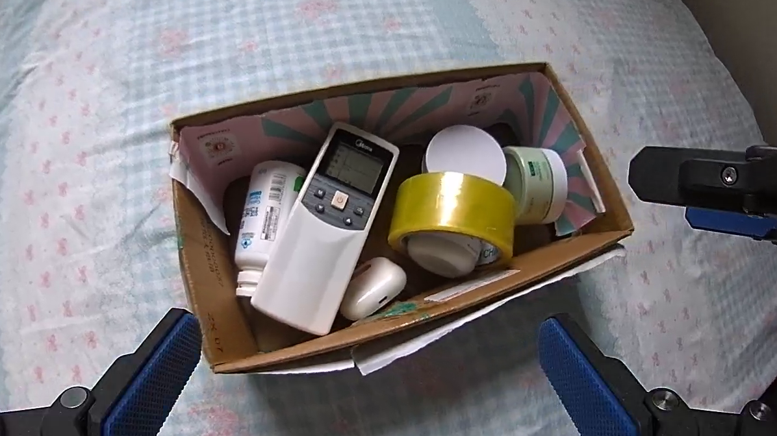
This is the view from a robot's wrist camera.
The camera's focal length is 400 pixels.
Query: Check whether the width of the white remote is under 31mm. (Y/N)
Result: N
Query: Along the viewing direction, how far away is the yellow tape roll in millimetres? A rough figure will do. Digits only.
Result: 271
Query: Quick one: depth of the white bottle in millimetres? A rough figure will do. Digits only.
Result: 287
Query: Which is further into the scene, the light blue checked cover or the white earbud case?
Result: light blue checked cover
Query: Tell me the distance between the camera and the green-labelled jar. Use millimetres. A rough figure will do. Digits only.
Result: 308
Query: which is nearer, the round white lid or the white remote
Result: white remote
